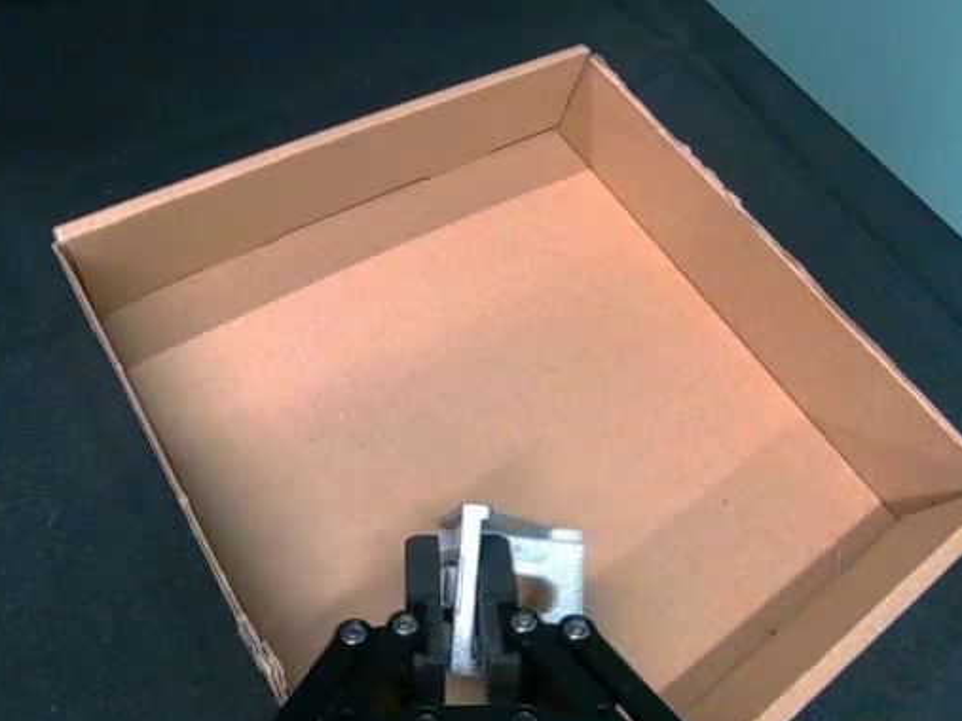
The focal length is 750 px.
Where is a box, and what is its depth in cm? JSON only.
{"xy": [486, 291], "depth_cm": 26.7}
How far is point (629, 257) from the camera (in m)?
0.286
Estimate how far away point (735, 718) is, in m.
0.177
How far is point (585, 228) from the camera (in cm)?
28.9
